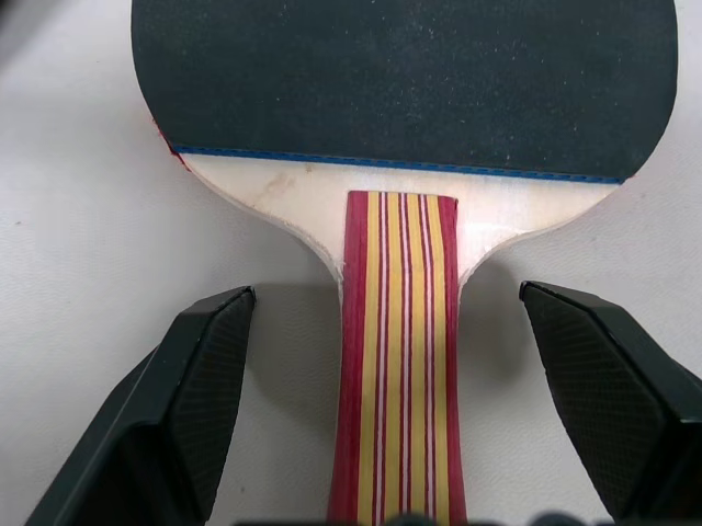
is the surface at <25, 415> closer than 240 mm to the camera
yes
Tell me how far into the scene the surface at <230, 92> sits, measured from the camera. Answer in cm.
~9.7 cm
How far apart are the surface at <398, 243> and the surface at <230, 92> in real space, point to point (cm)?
~5.1 cm
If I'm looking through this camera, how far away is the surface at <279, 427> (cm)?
~9.8 cm
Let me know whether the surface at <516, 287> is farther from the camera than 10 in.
no
